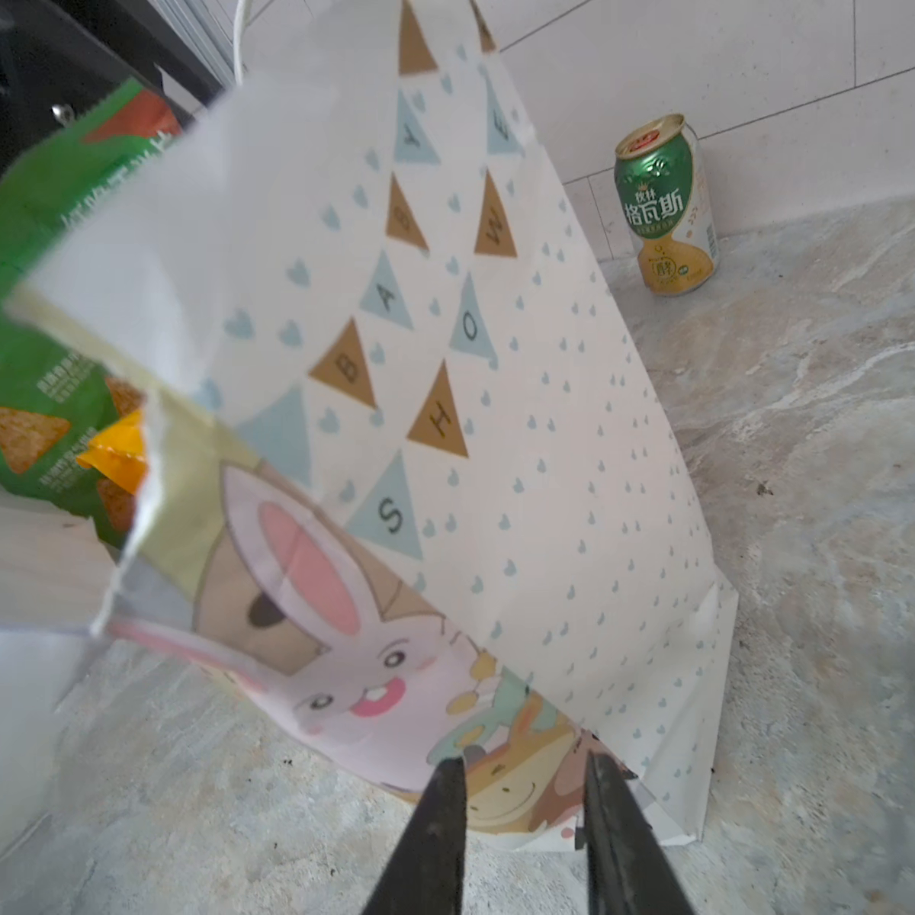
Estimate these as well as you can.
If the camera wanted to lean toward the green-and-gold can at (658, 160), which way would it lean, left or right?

right

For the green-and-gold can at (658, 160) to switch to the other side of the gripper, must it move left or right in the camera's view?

left

